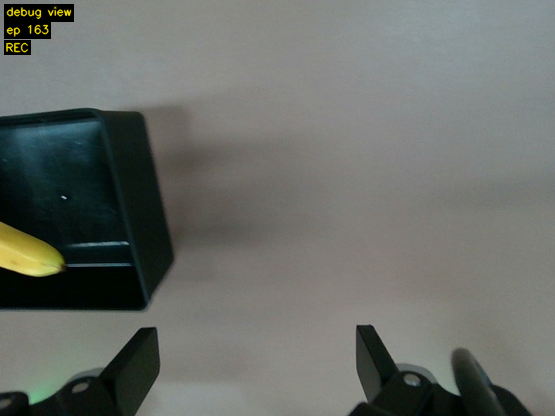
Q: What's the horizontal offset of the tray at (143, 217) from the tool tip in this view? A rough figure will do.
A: Left by 15 centimeters
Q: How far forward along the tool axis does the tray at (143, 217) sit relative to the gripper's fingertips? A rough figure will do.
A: 23 centimeters
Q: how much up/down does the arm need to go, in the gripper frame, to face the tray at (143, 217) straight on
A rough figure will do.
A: Up by 2 centimeters
